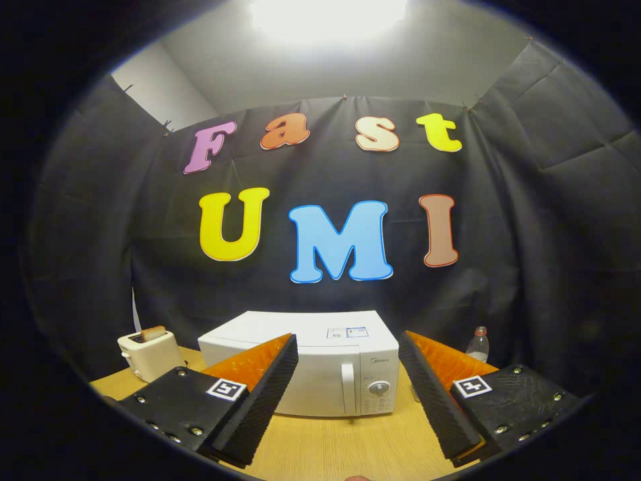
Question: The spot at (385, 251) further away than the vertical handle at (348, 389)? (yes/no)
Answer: yes

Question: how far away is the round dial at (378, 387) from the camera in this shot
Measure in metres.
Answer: ~0.297 metres

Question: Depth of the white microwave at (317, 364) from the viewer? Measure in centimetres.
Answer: ~31.4 centimetres

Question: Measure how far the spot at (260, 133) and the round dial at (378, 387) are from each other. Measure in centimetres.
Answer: ~109.6 centimetres

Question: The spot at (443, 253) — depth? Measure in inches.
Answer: ~26.6 inches

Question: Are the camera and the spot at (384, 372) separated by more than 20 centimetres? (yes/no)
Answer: yes

